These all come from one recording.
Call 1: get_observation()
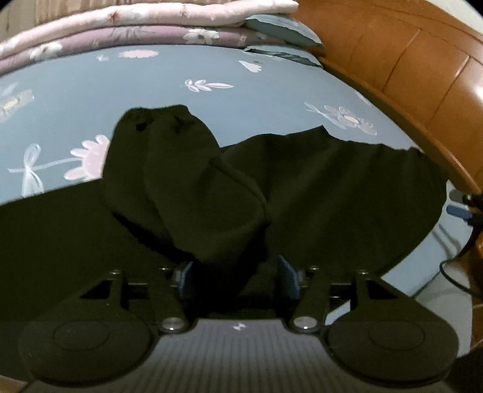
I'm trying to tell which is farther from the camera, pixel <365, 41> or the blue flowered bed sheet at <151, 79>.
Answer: pixel <365, 41>
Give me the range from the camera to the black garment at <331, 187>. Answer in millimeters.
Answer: about 295 mm
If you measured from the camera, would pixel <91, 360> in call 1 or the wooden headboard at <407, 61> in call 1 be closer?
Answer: pixel <91, 360> in call 1
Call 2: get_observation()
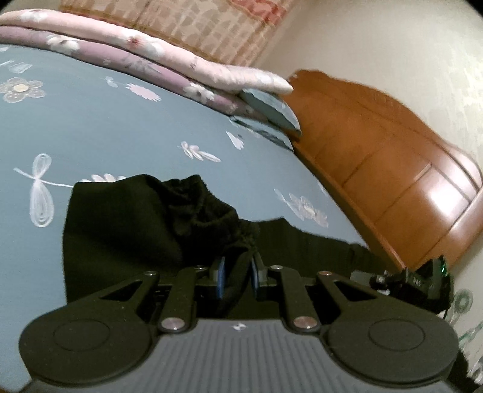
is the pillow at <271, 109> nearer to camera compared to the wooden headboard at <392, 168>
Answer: no
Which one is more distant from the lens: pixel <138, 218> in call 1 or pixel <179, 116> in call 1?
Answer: pixel <179, 116> in call 1
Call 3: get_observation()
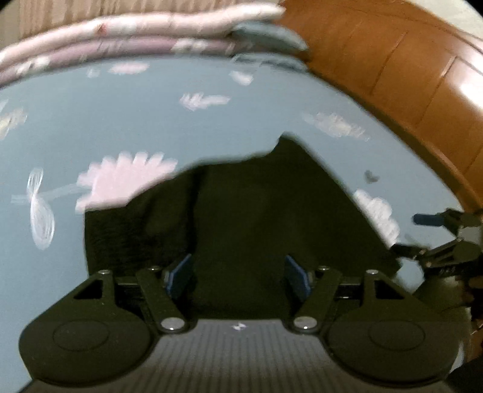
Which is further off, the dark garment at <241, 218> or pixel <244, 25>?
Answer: pixel <244, 25>
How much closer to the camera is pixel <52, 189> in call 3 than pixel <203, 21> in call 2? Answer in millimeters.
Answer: 1466 mm
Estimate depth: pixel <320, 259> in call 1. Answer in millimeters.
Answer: about 217 mm
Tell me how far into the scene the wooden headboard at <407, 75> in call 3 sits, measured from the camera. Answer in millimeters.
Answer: about 559 mm
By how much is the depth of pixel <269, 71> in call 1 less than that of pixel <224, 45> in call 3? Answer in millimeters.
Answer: 195 mm
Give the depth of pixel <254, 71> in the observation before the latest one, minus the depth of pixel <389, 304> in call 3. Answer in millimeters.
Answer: 995 mm
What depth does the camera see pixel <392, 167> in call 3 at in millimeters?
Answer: about 459 mm
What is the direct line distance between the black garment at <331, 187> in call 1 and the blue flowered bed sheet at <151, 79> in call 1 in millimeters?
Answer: about 452 mm
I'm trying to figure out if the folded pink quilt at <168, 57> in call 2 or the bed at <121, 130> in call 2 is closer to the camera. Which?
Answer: the bed
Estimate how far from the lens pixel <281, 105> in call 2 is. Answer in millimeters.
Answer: about 1118 mm
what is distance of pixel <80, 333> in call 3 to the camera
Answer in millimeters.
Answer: about 47 mm
